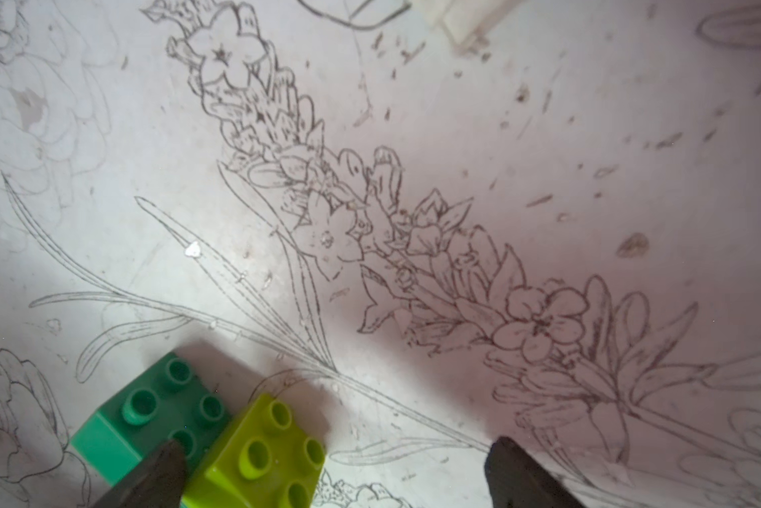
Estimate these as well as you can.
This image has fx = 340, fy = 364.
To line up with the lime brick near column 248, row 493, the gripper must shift left.
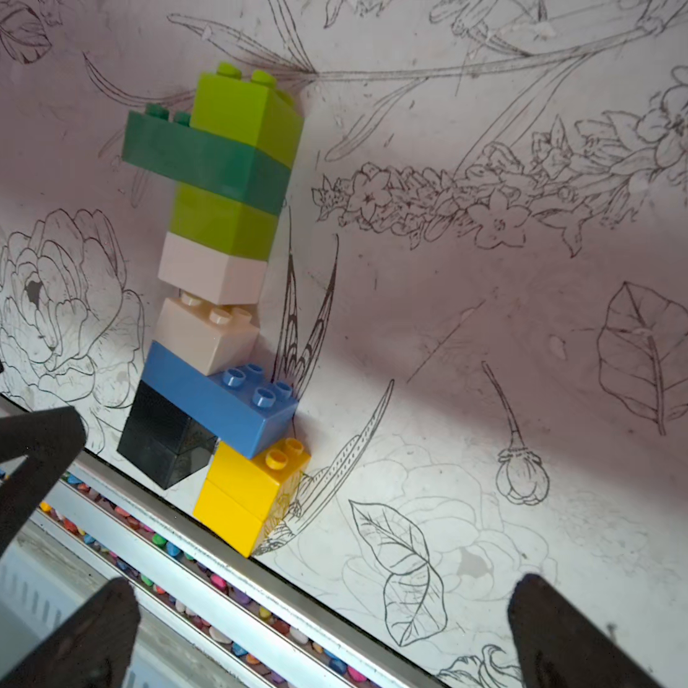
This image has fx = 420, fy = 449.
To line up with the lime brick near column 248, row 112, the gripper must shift left.
